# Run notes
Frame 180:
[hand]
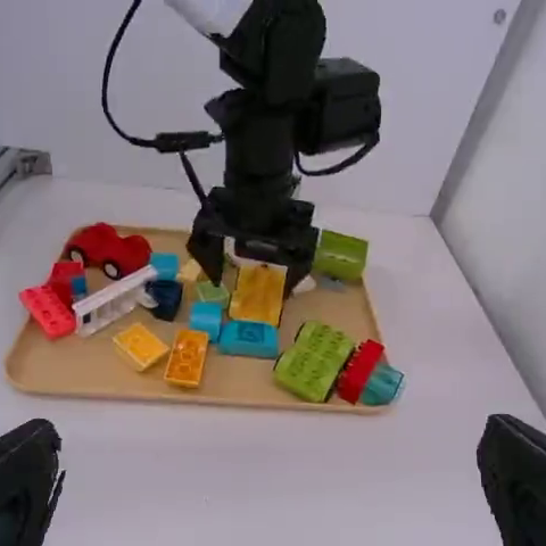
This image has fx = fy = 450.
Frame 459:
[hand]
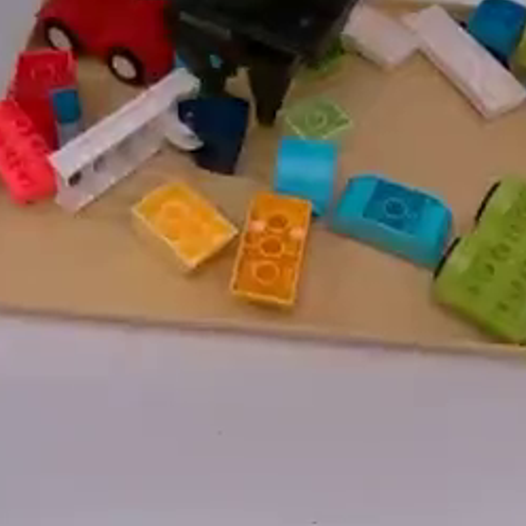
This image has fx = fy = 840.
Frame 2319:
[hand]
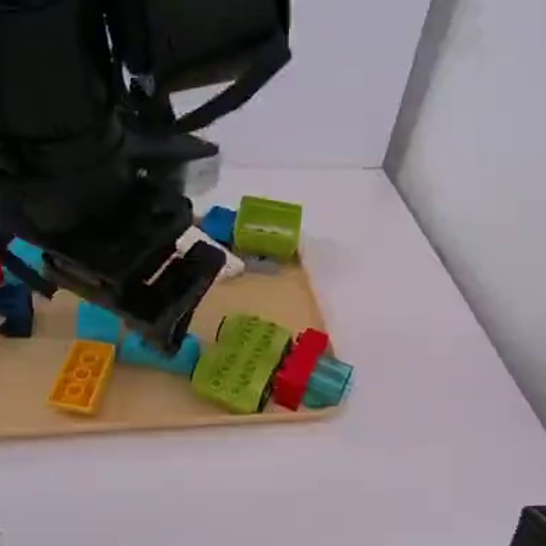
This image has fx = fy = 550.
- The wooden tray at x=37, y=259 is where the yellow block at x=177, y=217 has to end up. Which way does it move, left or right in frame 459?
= left
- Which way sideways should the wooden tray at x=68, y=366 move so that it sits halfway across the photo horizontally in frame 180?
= right
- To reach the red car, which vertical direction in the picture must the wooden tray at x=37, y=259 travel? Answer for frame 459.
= up
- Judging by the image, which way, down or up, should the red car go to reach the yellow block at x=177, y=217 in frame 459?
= down
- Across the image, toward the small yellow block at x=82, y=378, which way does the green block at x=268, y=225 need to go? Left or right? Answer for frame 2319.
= left
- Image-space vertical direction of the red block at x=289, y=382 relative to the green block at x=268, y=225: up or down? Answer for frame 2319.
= down
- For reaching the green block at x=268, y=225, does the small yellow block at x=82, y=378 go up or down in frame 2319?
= up
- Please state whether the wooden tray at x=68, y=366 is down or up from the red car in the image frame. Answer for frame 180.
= down
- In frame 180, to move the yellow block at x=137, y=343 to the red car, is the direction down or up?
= up
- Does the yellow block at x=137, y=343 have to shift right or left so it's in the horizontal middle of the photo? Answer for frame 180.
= right
